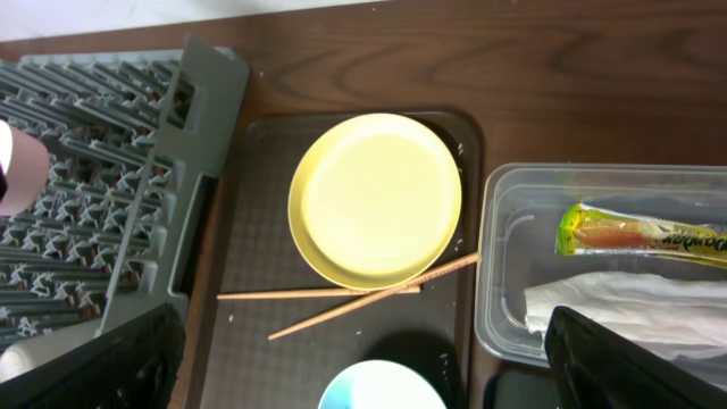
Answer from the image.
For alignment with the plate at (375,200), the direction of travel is right.
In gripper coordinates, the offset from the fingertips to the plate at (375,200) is 14 mm right, 91 mm down and 289 mm forward.
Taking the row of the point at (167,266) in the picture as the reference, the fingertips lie below it.
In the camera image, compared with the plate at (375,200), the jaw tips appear lower.
